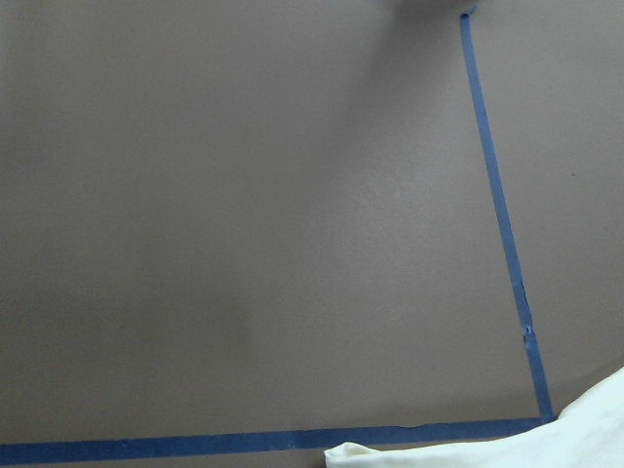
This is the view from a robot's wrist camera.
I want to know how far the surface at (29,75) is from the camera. About 0.309m from the camera.
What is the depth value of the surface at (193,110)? The depth is 0.322m.
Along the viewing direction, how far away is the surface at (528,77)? About 0.398m.
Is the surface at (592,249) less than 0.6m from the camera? Yes
